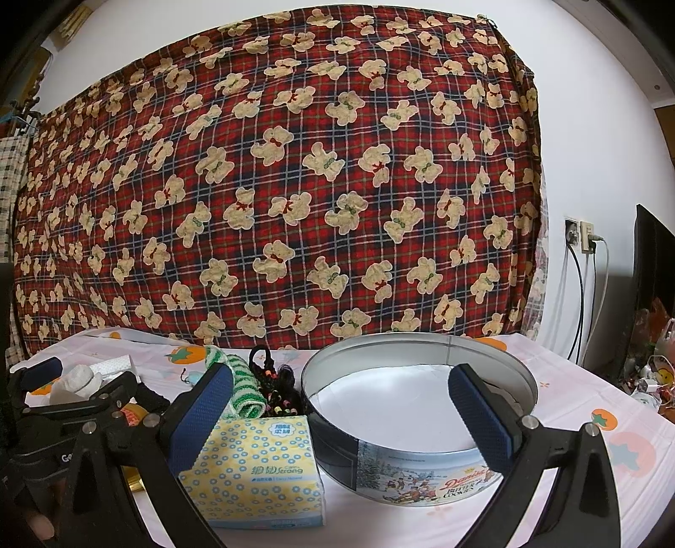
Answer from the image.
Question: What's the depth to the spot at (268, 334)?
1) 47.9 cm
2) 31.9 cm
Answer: 1

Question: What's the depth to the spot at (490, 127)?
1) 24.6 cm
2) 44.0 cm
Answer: 2

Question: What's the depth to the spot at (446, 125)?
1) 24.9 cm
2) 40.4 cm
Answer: 2

